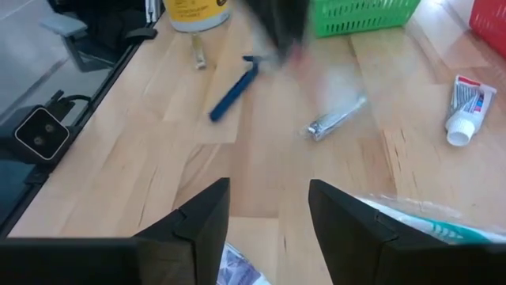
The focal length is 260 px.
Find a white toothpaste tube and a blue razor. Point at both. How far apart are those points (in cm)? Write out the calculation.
White toothpaste tube: at (462, 107), depth ≈ 22.5 cm
Blue razor: at (233, 89), depth ≈ 31.4 cm
Difference across the image ≈ 21.2 cm
Depth difference = 31.4 − 22.5 = 8.9 cm
Total distance = √(difference across the image² + depth difference²) = √(21.2² + 8.9²) = 23.0 cm
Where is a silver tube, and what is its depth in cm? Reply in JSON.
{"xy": [336, 119], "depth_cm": 24.8}
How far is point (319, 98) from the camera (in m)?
0.283
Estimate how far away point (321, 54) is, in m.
0.337
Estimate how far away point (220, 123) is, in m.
0.279
